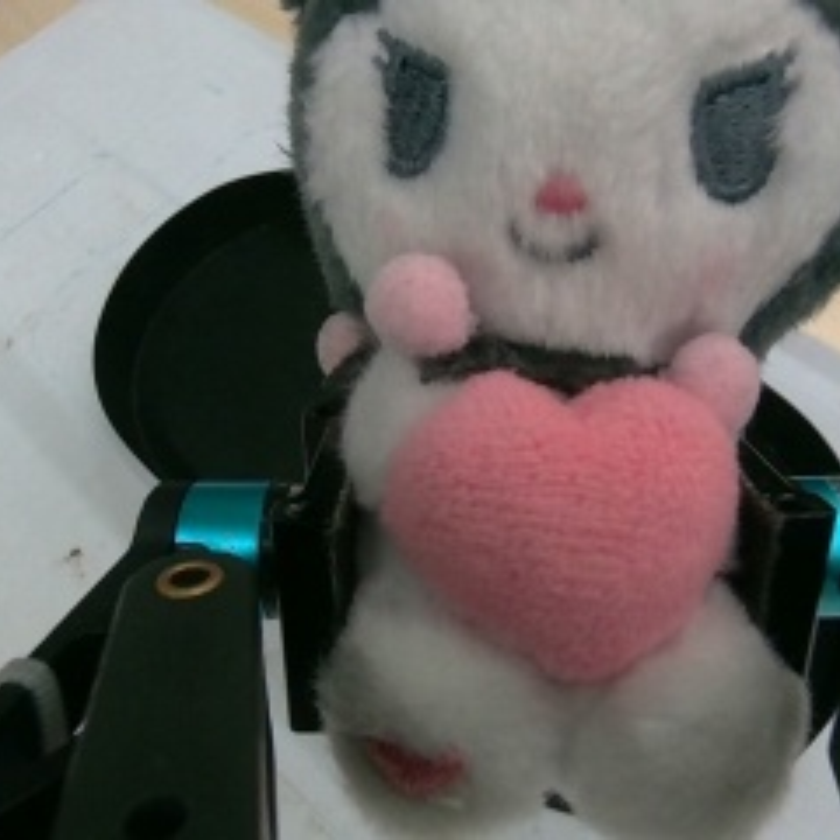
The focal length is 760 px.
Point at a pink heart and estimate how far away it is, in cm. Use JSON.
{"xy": [558, 512], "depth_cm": 6.3}
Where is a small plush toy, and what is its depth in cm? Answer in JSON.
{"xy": [589, 166], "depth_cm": 6.5}
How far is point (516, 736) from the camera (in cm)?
7.1
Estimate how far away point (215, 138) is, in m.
0.384
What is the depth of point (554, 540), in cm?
6.4
